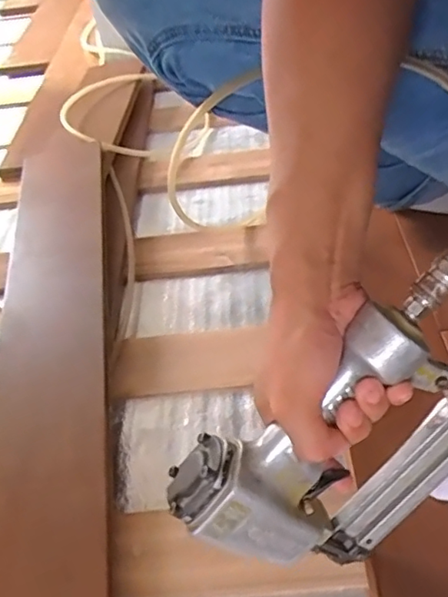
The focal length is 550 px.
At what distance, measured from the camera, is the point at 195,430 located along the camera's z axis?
0.559m

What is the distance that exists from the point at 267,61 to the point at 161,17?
0.150m

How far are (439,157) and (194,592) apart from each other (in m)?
0.421

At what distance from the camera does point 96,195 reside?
0.826m

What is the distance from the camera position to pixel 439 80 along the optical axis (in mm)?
398

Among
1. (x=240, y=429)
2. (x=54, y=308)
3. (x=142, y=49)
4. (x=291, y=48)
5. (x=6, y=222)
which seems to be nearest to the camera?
(x=291, y=48)

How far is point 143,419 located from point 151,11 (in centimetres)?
37.5

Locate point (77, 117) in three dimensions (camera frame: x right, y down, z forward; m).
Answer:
(-0.249, -0.307, 0.964)

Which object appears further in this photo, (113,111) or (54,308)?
(113,111)

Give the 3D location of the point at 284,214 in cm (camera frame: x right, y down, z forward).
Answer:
(3.7, -5.1, 33.3)

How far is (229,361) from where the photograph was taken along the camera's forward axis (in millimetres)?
603

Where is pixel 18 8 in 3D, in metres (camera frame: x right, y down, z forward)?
(-0.544, -0.767, 1.518)

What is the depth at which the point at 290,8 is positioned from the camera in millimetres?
325

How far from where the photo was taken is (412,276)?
684 mm

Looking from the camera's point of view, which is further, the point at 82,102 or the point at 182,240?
the point at 82,102

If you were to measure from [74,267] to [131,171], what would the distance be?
0.731 feet

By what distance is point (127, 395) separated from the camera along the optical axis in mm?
584

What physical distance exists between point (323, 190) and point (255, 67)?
16.7cm

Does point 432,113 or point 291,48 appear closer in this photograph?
point 291,48

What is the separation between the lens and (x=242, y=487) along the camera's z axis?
345 millimetres

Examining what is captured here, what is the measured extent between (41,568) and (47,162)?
61.5 cm

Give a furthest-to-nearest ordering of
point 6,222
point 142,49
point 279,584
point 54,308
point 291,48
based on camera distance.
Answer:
1. point 6,222
2. point 54,308
3. point 142,49
4. point 279,584
5. point 291,48

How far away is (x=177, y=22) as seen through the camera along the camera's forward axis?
445mm
